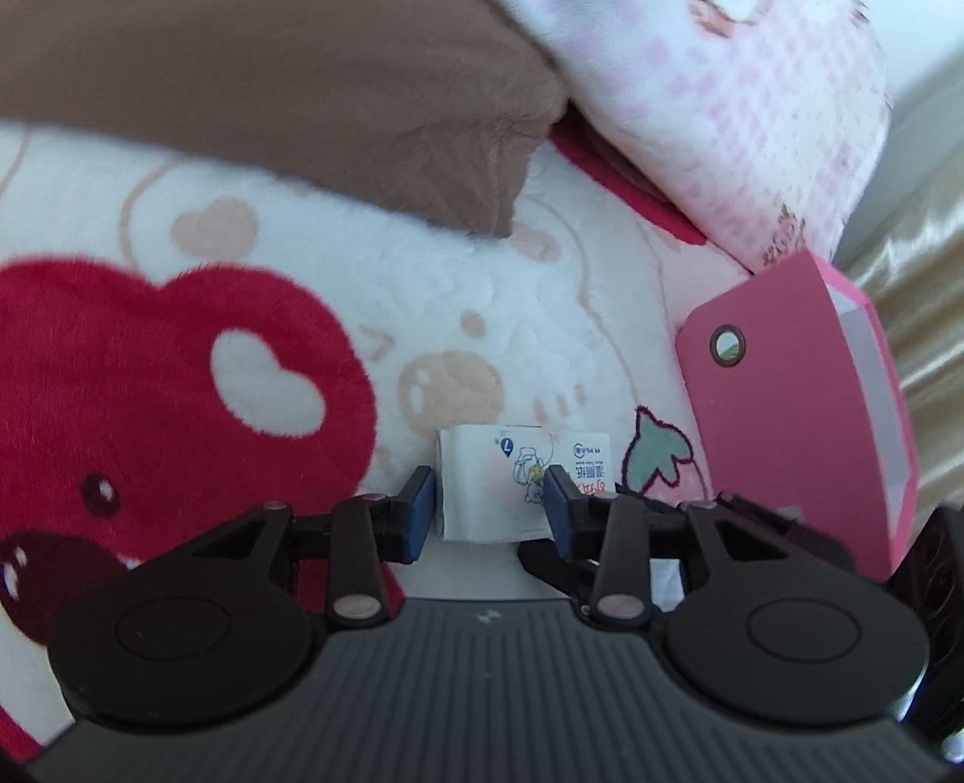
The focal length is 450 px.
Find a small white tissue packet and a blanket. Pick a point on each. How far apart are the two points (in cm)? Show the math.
Small white tissue packet: pixel (482, 482), depth ≈ 14.3 cm
Blanket: pixel (150, 362), depth ≈ 11.2 cm
Offset in the image plane ≈ 11.0 cm
Depth offset = 14.3 - 11.2 = 3.1 cm
Total distance = √(offset in the image plane² + depth offset²) = √(11.0² + 3.1²) = 11.4 cm
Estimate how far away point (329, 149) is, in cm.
14.9
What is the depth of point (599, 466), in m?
0.170
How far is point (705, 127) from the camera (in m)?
0.209
